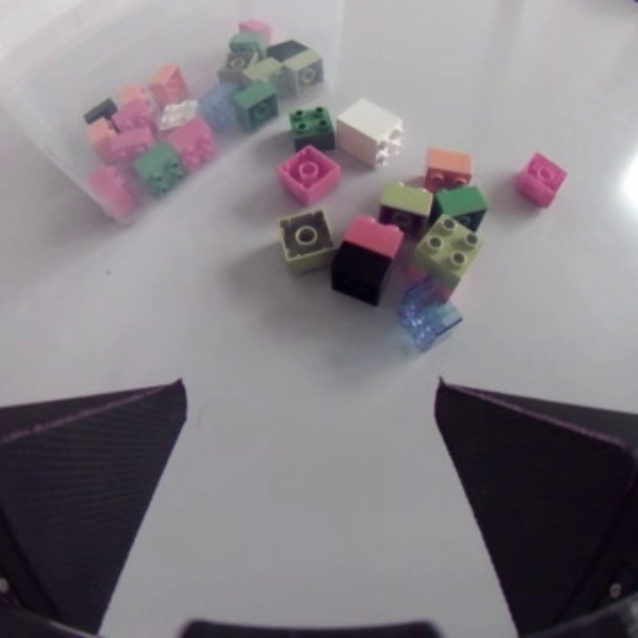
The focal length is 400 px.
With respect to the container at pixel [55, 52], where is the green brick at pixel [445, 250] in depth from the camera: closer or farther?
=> farther
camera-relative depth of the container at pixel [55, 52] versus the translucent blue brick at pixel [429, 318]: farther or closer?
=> closer
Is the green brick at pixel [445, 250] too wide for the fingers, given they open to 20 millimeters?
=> yep
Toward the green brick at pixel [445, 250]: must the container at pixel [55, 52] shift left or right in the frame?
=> right
